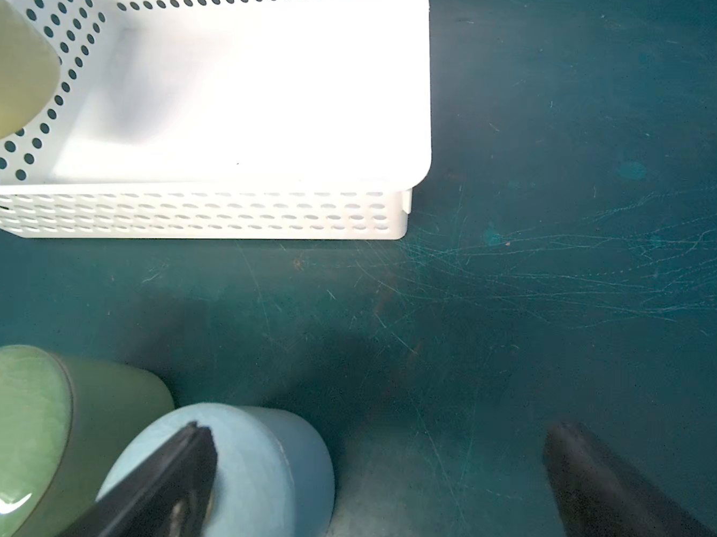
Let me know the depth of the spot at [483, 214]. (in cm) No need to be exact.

27 centimetres

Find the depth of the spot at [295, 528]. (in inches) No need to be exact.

6 inches

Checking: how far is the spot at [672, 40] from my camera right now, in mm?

311 millimetres

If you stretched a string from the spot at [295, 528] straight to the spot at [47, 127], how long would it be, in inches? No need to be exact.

15 inches

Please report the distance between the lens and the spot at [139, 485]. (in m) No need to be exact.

0.08 metres

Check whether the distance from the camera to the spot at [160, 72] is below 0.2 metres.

no

